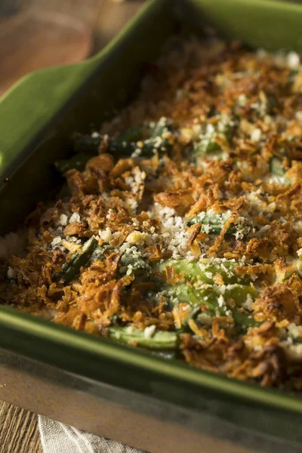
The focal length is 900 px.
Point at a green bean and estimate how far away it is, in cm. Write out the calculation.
Position in the image: (128, 141)
Opposite edges: (74, 147), (166, 138)
Apparent span = √((166 - 74)² + (147 - 138)²) = 92 px
True span ≈ 5.5 cm
Distance from the camera = focal length × true span / apparent span = 900 × 5.5 / 92 = 53.8 cm
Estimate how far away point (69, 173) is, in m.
0.507
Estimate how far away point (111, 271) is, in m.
0.448
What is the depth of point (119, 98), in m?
0.577
